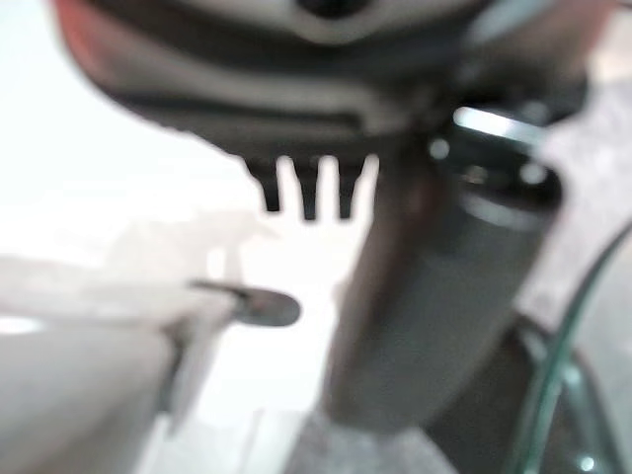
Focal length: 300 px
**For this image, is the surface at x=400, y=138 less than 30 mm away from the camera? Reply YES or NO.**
NO

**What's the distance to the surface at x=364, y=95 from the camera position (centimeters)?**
4.8 cm

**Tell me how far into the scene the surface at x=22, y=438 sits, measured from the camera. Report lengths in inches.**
2.4 in

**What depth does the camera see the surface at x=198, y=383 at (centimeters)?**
16.4 cm

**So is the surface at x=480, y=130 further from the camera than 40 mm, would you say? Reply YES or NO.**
YES

